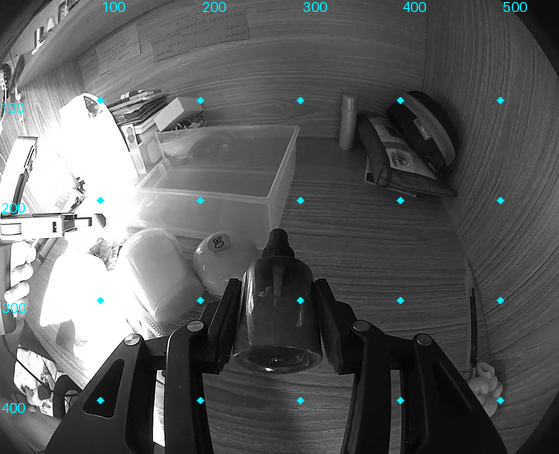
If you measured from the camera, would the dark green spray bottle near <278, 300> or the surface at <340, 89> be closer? Should be the dark green spray bottle near <278, 300>.
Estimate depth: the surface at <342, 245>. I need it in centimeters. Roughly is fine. 22 cm from the camera.
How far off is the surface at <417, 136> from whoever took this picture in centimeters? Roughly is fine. I'd say 23 cm.
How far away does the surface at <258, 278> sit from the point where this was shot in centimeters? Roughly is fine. Approximately 10 cm.
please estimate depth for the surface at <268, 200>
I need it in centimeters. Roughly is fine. Maybe 18 cm.
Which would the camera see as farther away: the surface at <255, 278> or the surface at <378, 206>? The surface at <378, 206> is further.
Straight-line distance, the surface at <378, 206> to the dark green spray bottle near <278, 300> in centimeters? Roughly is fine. Around 22 cm, point to point.
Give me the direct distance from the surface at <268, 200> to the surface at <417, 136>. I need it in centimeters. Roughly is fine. About 23 cm, straight-line.
